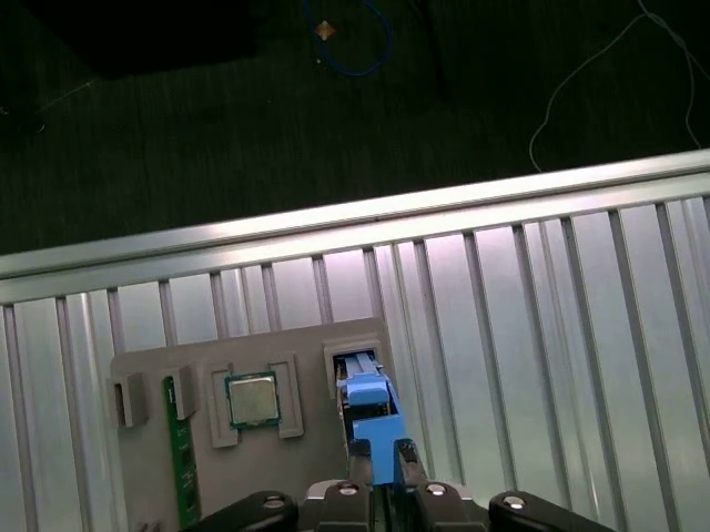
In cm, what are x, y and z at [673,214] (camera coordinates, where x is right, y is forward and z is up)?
(25.6, 34.8, 4.5)

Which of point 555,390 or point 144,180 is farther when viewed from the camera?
point 144,180

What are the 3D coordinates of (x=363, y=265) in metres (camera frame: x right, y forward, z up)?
(0.006, 0.338, 0.004)

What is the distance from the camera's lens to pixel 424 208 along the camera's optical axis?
0.342m

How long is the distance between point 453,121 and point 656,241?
0.898 meters

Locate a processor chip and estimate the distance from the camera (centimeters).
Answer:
(252,401), 31.0 centimeters

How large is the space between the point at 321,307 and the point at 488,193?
158mm

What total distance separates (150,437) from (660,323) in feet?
1.308

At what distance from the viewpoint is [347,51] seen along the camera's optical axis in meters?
1.167

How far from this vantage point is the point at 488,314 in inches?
13.30

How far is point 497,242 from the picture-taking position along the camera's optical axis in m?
0.343

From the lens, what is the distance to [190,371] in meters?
0.316

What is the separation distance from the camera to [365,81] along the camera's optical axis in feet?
3.815

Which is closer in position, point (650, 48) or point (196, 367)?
point (196, 367)

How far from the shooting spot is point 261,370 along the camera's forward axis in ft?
1.044

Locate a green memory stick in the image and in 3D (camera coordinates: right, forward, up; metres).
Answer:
(182, 454), at (-0.120, 0.303, -0.128)

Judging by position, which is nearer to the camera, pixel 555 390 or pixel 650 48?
pixel 555 390

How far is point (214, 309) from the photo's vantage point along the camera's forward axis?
1.093 feet

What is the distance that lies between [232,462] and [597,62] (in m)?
1.362
